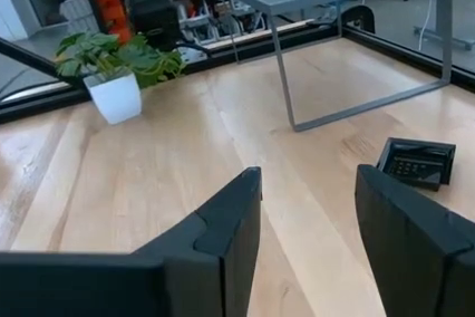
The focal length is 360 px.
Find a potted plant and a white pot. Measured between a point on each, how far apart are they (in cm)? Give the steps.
Potted plant: pixel (118, 67), depth ~ 53.7 cm
White pot: pixel (116, 93), depth ~ 53.1 cm
Difference across the image ~ 3.9 cm
Depth difference = 53.7 - 53.1 = 0.6 cm
Straight-line distance = sqrt(difference across the image**2 + depth difference**2) = sqrt(3.9**2 + 0.6**2) = 3.9 cm
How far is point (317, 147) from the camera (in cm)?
40.6
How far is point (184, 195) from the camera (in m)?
0.368
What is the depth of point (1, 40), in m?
0.597
